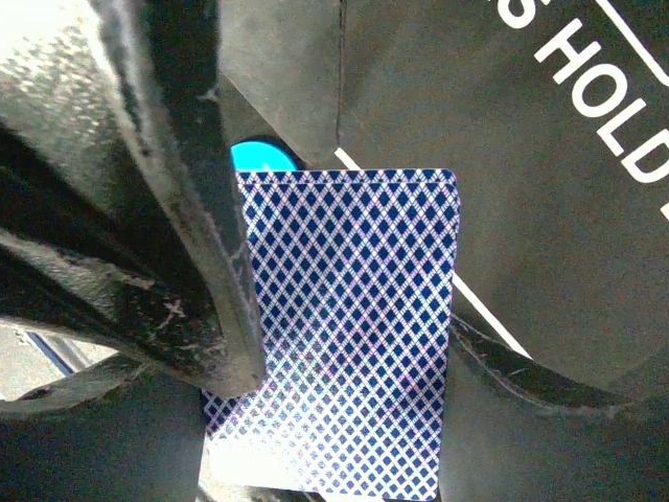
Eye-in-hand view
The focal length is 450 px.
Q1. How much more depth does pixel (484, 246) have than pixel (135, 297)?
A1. 16.5 cm.

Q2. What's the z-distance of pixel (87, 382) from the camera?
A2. 7.9 cm, roughly.

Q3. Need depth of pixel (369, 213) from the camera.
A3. 10.1 cm.

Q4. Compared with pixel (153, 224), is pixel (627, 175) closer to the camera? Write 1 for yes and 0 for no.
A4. 0

